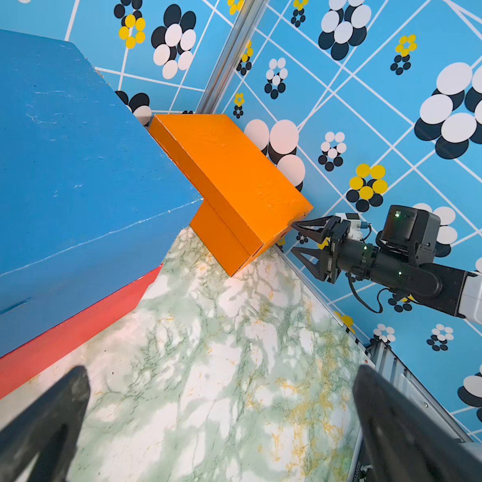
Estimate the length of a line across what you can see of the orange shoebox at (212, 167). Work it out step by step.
Physical span ~ 34.1 cm
Edge pixels: (170, 114), (273, 243)
Span in the image = sqrt((273 - 170)**2 + (243 - 114)**2) = 165 px
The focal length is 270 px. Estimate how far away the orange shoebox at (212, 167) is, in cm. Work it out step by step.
Depth = focal length * physical span / span in the image = 270 * 34.1 / 165 = 55.8 cm
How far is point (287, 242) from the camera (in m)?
0.763
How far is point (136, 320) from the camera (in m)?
0.411
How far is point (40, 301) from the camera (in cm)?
19.6
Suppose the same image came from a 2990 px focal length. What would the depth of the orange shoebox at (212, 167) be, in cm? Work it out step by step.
Depth = focal length * physical span / span in the image = 2990 * 34.1 / 165 = 617.9 cm
